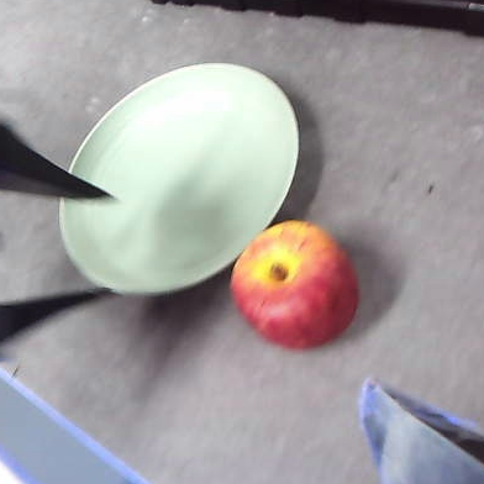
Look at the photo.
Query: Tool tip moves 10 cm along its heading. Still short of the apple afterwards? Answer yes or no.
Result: Yes
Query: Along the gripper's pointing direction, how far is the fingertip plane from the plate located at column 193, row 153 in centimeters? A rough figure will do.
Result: 35
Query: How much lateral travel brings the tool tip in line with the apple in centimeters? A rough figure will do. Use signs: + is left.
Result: -7
